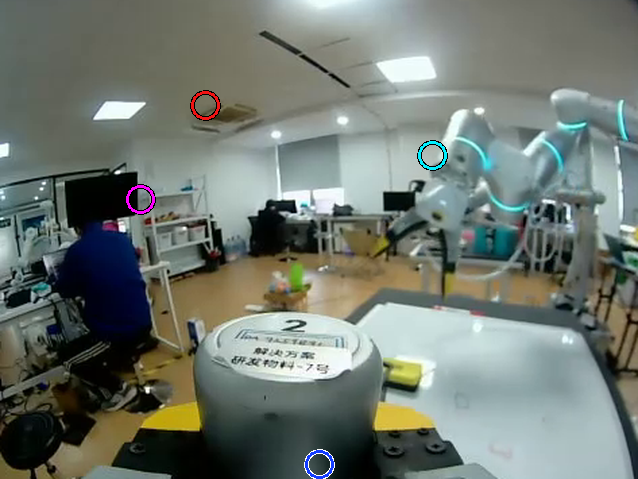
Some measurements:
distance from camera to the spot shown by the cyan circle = 4.77 m
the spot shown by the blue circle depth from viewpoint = 0.05 m
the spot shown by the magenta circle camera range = 4.02 m
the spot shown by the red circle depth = 3.50 m
